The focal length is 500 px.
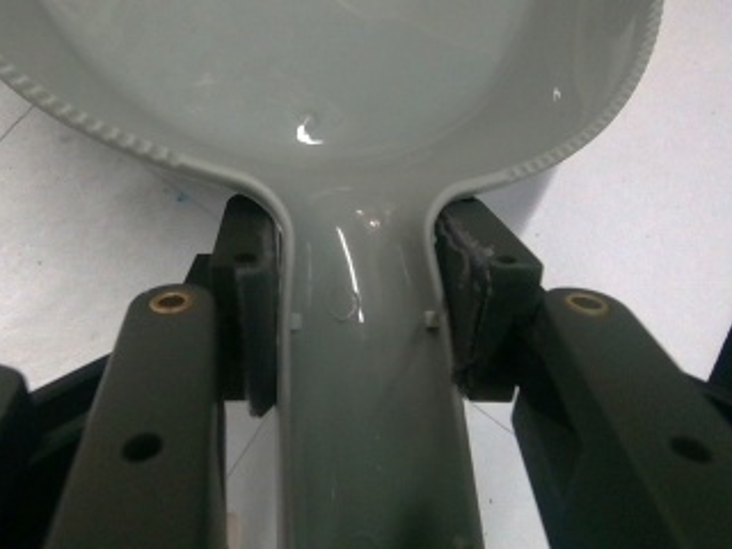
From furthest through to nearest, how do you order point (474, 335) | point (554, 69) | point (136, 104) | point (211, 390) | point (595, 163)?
point (595, 163) > point (554, 69) > point (136, 104) > point (474, 335) > point (211, 390)

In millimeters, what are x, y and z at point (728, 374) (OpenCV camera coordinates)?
(111, 31, 164)

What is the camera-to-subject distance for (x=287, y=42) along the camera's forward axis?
13.1 centimetres

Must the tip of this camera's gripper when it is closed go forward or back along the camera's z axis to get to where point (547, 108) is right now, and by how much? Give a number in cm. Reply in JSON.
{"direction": "forward", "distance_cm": 1.9}

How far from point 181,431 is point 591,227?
140 millimetres

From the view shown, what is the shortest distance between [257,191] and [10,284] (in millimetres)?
67

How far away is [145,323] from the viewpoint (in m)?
0.070

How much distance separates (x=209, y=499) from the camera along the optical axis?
0.048 metres

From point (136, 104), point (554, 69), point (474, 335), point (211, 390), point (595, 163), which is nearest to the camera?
point (211, 390)

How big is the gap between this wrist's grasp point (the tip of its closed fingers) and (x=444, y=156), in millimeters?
41

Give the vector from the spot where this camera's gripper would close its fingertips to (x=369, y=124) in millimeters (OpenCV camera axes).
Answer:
(6, -35, 25)

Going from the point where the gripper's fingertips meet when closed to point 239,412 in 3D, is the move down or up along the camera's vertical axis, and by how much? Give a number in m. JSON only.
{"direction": "down", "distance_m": 0.038}

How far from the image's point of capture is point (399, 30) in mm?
141

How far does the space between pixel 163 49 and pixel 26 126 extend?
3.9 cm

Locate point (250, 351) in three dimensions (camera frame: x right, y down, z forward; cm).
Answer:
(-1.9, 1.3, 8.1)

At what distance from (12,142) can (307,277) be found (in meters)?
0.084

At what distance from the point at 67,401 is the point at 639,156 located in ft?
0.568

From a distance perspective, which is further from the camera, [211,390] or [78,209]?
[78,209]

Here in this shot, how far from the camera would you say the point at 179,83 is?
0.388ft

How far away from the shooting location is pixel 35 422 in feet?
0.200

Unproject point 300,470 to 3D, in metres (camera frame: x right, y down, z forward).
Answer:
(-0.011, 0.033, 0.084)

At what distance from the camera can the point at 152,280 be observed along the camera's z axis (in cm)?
11.8

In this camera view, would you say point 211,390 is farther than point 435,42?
No

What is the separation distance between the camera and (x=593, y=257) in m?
0.156

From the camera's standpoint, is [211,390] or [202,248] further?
[202,248]

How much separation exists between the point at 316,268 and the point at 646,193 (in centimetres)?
12.2

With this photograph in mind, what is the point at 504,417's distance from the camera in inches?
5.49
